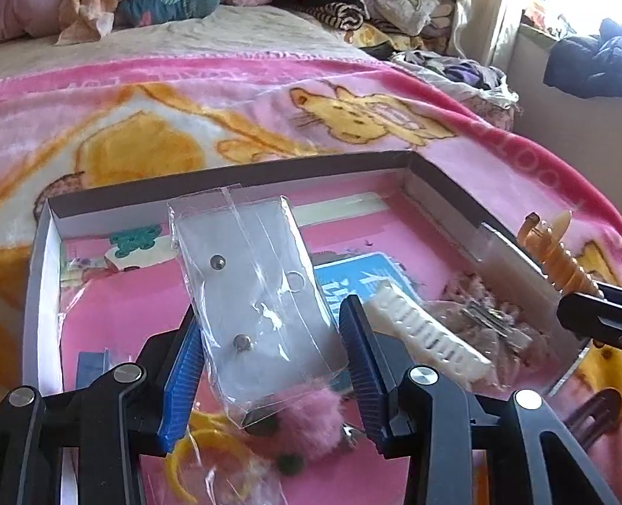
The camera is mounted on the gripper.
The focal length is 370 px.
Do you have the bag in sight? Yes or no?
yes

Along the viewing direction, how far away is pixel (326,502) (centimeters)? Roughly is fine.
13

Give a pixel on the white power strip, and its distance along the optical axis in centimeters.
not found

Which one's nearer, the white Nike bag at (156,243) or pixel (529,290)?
no white Nike bag visible

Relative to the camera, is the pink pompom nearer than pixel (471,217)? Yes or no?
yes

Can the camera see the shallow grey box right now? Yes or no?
yes

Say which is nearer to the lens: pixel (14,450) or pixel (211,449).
pixel (14,450)

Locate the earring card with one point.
(255,291)

